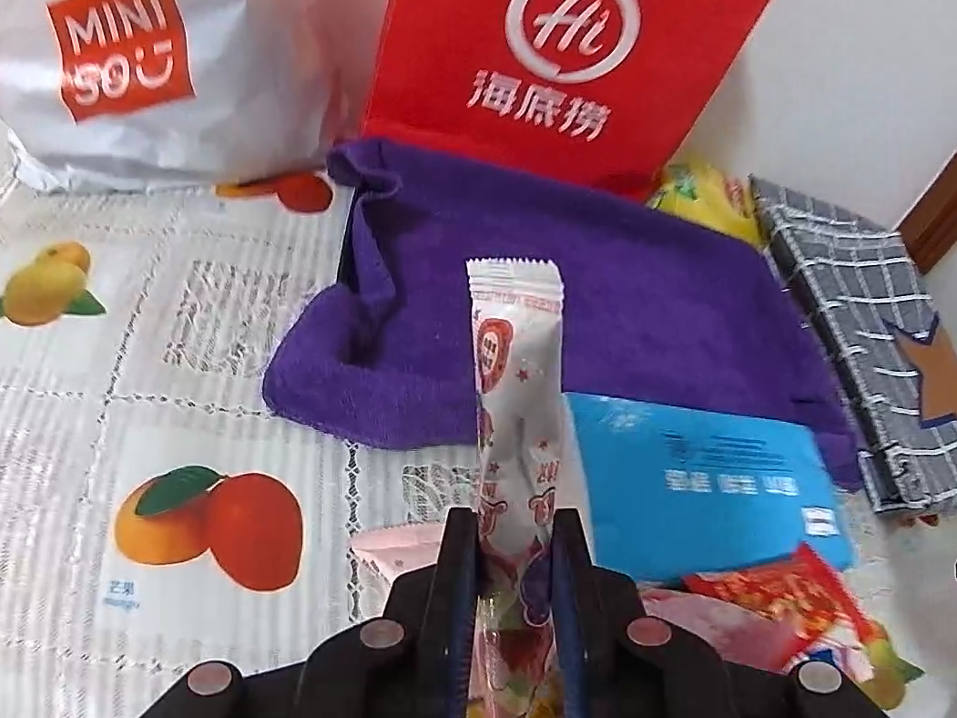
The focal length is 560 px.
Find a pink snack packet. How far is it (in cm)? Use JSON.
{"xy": [517, 299], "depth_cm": 10.1}
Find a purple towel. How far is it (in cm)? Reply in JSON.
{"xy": [674, 312], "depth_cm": 39.2}
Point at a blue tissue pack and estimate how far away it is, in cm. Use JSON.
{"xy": [684, 488], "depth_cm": 21.9}
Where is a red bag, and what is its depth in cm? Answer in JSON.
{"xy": [573, 3], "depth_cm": 28.5}
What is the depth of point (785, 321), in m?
0.40
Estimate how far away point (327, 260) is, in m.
0.32
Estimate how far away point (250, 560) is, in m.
0.20
